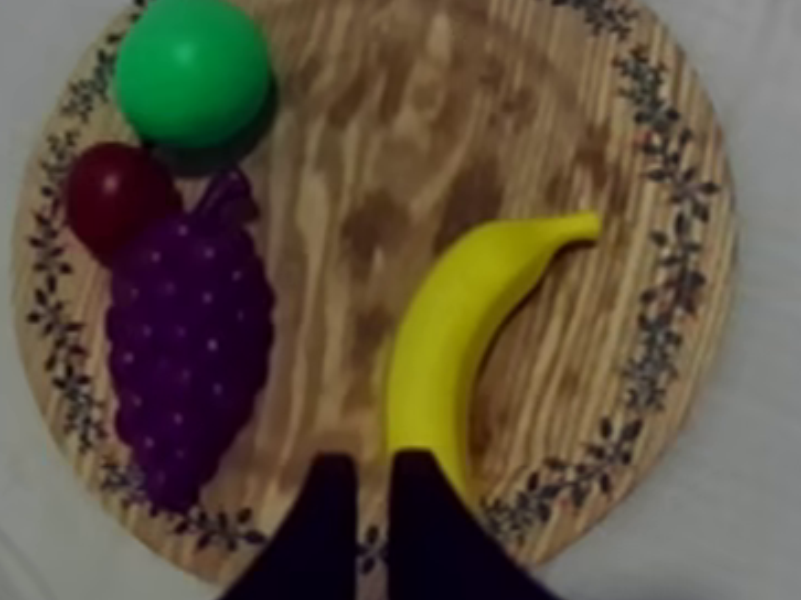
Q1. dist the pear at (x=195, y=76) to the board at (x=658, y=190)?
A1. 20.3 cm

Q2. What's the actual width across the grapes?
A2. 6.8 cm

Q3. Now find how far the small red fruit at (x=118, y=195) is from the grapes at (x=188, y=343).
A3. 8.2 cm

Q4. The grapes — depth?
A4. 32.9 cm

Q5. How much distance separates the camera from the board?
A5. 33.6 cm

